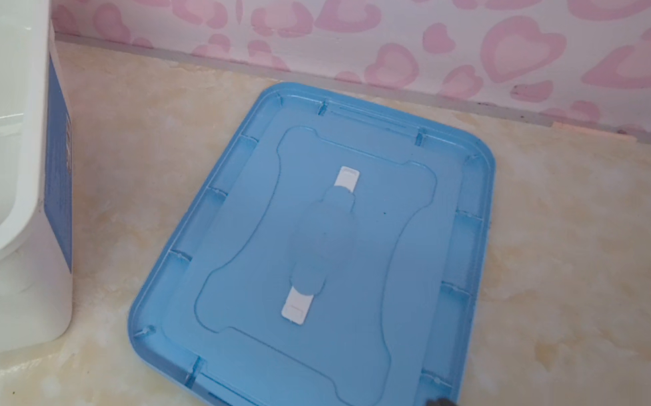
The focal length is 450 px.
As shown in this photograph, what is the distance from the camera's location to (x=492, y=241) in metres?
0.459

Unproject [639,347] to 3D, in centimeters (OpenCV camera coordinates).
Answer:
(22.3, 9.9, 42.5)

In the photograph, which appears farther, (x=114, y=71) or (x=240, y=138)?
(x=114, y=71)

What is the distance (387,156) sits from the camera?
0.492 meters

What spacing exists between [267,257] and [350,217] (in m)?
0.088

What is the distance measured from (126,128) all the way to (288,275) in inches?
9.61

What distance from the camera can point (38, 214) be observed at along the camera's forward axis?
0.725 ft

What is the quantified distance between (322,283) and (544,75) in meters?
0.336

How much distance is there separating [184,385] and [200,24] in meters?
0.413

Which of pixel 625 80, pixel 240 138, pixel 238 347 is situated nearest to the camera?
pixel 238 347

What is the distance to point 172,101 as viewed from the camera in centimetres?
50.5

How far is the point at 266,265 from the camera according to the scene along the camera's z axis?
40.1 centimetres

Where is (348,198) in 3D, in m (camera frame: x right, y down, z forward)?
(0.016, -0.005, 0.453)

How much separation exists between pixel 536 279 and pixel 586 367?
0.221 feet

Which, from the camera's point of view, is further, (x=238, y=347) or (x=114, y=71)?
(x=114, y=71)

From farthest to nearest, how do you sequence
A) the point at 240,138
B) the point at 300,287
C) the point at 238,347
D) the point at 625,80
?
the point at 625,80, the point at 240,138, the point at 300,287, the point at 238,347

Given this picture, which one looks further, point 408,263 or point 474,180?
point 474,180

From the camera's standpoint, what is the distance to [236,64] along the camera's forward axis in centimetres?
57.3

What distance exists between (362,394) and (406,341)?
54 mm

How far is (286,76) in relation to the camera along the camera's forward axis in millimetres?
564

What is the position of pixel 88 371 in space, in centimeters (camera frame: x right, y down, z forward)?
(-18.7, 12.7, 32.9)

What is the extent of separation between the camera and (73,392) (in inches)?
12.56

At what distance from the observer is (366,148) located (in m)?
0.494
